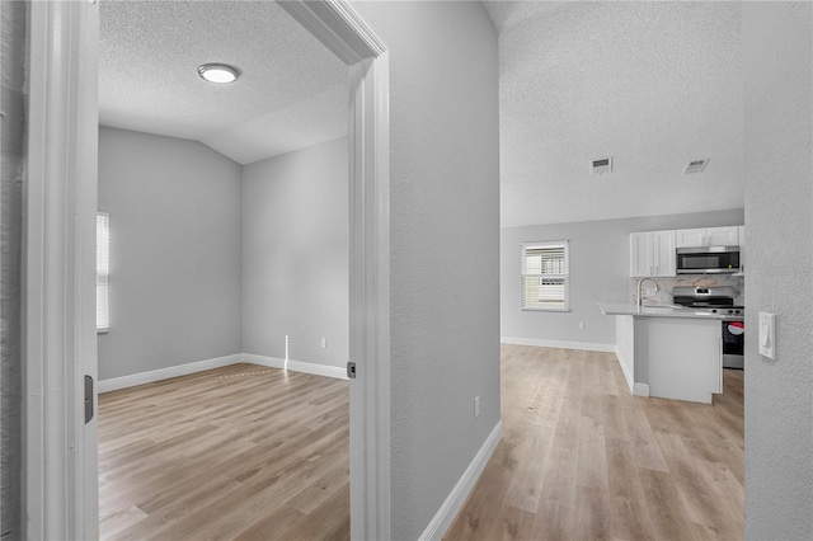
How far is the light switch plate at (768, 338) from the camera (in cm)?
89.7
